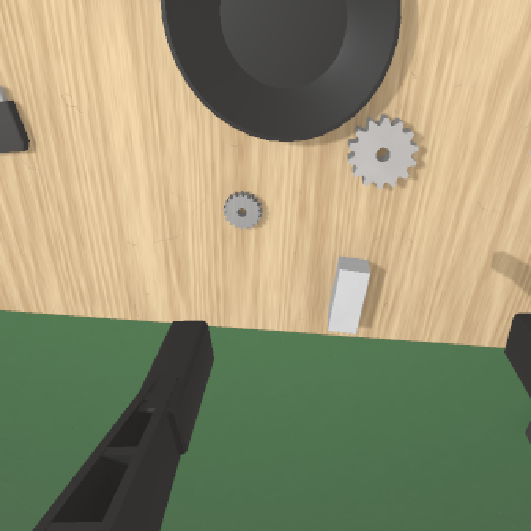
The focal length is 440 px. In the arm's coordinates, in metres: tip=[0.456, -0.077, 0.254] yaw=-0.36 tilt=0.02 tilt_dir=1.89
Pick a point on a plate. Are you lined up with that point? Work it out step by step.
Plate: pixel (281, 16)
Where the gripper would land: (333, 134)
Offset right in the image ≈ -0.035 m
Offset up in the image ≈ 0.080 m
Image right, in the arm's axes = (cos(yaw), sin(yaw)) = (cos(-0.36), sin(-0.36)) = (0.936, -0.352)
Image up, in the arm's axes = (-sin(yaw), cos(yaw)) = (0.352, 0.936)
Move = offset right · image right + offset up · image up = -0.035 · (0.936, -0.352) + 0.080 · (0.352, 0.936) = (-0.005, 0.087) m
New position = tip + move = (0.456, -0.077) + (-0.005, 0.087) = (0.451, 0.010) m
Distance to move = √((-0.005)² + 0.087²) = 0.087 m
Lined up (within 0.02 m)? 0.087 ≥ 0.02, so no
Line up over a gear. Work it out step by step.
Gear: pixel (389, 159)
Where the gripper would land: (333, 134)
Offset right in the image ≈ 0.043 m
Offset up in the image ≈ -0.016 m
Image right, in the arm's axes = (cos(yaw), sin(yaw)) = (cos(-0.36), sin(-0.36)) = (0.936, -0.352)
Image up, in the arm's axes = (-sin(yaw), cos(yaw)) = (0.352, 0.936)
Move = offset right · image right + offset up · image up = 0.043 · (0.936, -0.352) + (-0.016) · (0.352, 0.936) = (0.035, -0.030) m
New position = tip + move = (0.456, -0.077) + (0.035, -0.030) = (0.491, -0.107) m
Distance to move = √(0.035² + (-0.030)²) = 0.046 m
Lined up to begin with (within 0.02 m)? 0.046 ≥ 0.02, so no
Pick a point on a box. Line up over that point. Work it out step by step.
Box: pixel (349, 295)
Where the gripper would land: (333, 134)
Offset right in the image ≈ 0.013 m
Offset up in the image ≈ -0.131 m
Image right, in the arm's axes = (cos(yaw), sin(yaw)) = (cos(-0.36), sin(-0.36)) = (0.936, -0.352)
Image up, in the arm's axes = (-sin(yaw), cos(yaw)) = (0.352, 0.936)
Move = offset right · image right + offset up · image up = 0.013 · (0.936, -0.352) + (-0.131) · (0.352, 0.936) = (-0.034, -0.127) m
New position = tip + move = (0.456, -0.077) + (-0.034, -0.127) = (0.422, -0.204) m
Distance to move = √((-0.034)² + (-0.127)²) = 0.131 m
Lined up to begin with (within 0.02 m)? 0.131 ≥ 0.02, so no
